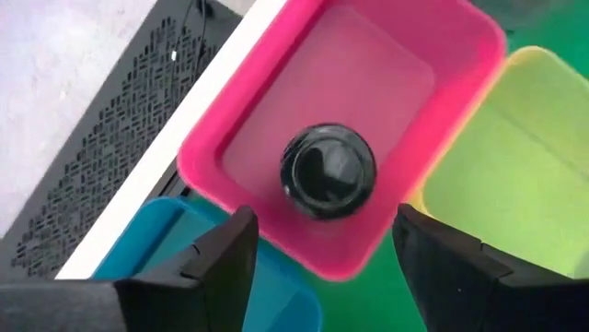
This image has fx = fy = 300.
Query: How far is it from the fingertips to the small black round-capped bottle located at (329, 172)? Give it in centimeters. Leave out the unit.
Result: 2.9
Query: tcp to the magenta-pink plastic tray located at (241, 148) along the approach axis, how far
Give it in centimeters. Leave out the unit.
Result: 13.0
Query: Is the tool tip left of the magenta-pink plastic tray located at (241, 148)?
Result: no
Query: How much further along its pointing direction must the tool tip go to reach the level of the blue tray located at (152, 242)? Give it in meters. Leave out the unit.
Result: 0.094
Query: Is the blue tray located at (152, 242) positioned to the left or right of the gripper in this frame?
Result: left
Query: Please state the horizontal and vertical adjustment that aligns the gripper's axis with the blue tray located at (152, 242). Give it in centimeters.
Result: left 12.0 and down 7.3
